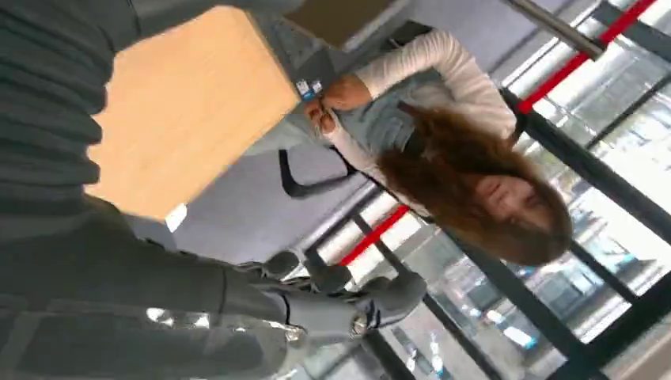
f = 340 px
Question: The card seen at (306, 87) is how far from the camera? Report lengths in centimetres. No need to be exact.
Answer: 60 centimetres

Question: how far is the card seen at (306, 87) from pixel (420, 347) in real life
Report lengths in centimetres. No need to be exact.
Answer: 328 centimetres

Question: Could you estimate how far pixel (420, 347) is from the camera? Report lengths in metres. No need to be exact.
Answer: 3.29 metres

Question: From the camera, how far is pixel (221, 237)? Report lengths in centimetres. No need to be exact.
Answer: 254 centimetres

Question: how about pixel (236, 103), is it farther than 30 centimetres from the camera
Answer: yes

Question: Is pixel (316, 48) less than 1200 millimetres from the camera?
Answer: yes

